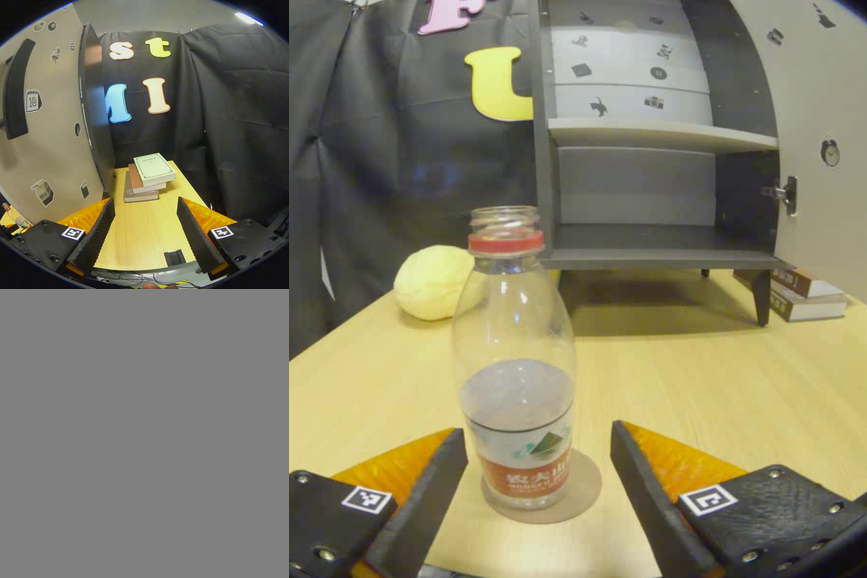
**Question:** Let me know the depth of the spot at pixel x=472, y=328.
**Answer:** Looks like 0.130 metres.

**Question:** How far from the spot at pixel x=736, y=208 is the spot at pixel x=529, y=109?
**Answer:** Somewhere around 0.579 metres.

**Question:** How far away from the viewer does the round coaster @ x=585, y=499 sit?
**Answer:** Somewhere near 0.198 metres.

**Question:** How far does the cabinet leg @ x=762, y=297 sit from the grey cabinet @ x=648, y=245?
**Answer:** Roughly 0.225 metres.

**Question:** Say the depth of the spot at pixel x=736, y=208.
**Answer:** Looks like 0.541 metres.

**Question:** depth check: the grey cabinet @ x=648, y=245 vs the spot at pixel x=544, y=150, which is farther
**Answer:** The grey cabinet @ x=648, y=245 is the more distant one.

